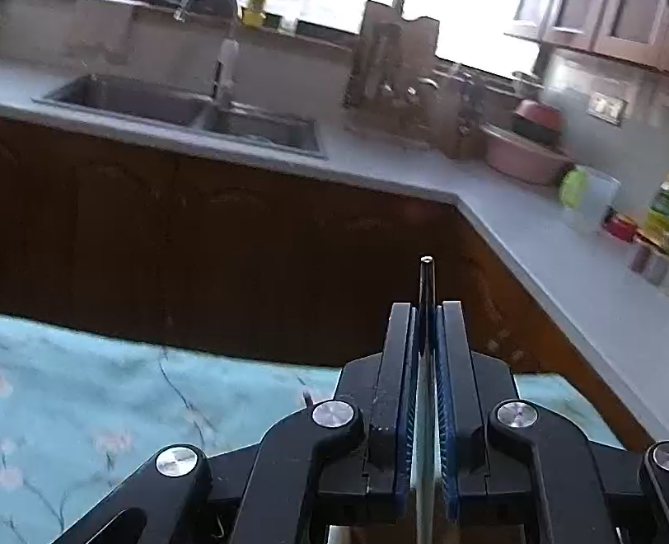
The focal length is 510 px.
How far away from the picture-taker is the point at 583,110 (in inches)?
62.63

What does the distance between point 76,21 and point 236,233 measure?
3.162 feet

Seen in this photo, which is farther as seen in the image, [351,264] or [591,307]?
[351,264]

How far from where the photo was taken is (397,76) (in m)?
1.471

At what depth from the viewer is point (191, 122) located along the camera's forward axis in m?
1.395

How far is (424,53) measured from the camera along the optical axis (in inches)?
58.35

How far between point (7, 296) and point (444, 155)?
1.458 meters

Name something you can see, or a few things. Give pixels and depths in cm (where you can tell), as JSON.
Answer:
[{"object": "floral cloth", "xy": [58, 438], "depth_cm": 42.8}, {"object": "grey L-shaped counter", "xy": [528, 241], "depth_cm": 107.0}, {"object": "thin metal utensil", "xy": [425, 471]}, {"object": "double sink", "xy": [190, 117]}]

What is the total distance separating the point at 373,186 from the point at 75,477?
1.002 m

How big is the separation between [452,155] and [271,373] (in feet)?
4.006

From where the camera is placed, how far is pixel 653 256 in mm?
988

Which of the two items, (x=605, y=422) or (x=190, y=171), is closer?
(x=605, y=422)

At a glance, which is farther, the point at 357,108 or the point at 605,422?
the point at 357,108

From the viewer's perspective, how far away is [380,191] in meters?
1.257

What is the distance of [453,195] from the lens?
1277 mm

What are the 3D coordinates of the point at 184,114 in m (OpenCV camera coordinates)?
(-0.465, -0.456, 1.444)

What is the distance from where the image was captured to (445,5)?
1706 mm

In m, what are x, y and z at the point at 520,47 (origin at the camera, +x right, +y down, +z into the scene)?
(0.733, -0.893, 1.795)
